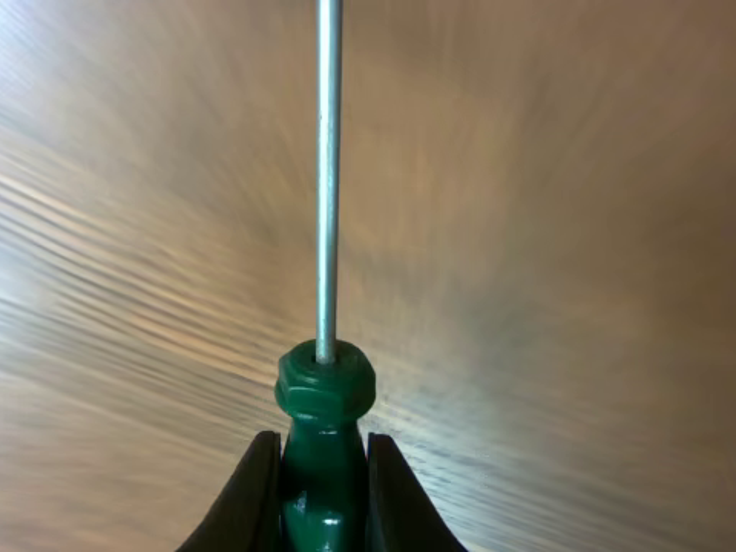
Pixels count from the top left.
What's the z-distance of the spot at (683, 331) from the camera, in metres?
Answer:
Somewhere near 0.170 metres.
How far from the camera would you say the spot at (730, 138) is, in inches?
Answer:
About 6.1 inches.
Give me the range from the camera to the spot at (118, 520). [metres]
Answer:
That's 0.171 metres.
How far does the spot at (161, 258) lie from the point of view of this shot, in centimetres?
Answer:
Somewhere near 14.7 centimetres.
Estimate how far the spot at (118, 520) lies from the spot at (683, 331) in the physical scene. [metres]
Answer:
Around 0.204 metres.
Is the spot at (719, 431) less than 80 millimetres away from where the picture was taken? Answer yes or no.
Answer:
no
